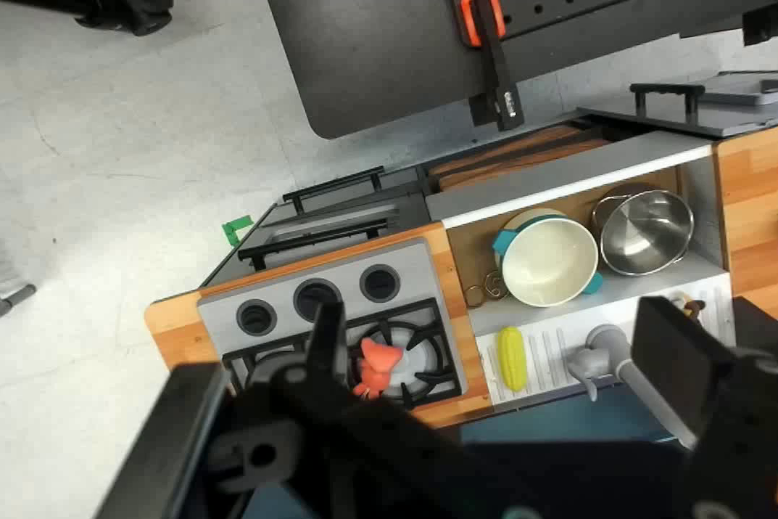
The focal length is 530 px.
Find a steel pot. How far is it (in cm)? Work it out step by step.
Pixel: (642, 215)
Endpoints: (631, 182), (657, 271)
Apparent span = sqrt((657 - 631)^2 + (271 - 182)^2) = 93 px
True span ≈ 12.6 cm
Distance = focal length * true span / apparent span = 530 * 12.6 / 93 = 71.8 cm
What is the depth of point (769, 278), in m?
0.658
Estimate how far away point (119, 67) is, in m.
1.128
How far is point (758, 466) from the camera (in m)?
0.075
